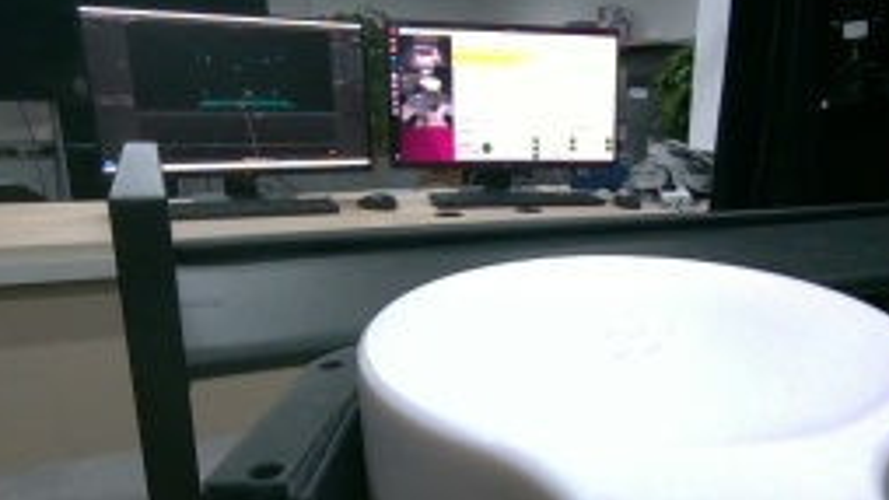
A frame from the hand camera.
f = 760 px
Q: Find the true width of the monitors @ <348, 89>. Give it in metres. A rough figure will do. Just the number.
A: 0.35
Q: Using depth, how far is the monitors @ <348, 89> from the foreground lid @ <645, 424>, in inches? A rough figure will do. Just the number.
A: 78
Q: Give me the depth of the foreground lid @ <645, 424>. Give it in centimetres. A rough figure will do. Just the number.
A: 7
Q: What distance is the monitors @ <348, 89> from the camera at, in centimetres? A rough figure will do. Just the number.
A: 187
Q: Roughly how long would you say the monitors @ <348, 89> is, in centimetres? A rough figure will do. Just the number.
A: 58
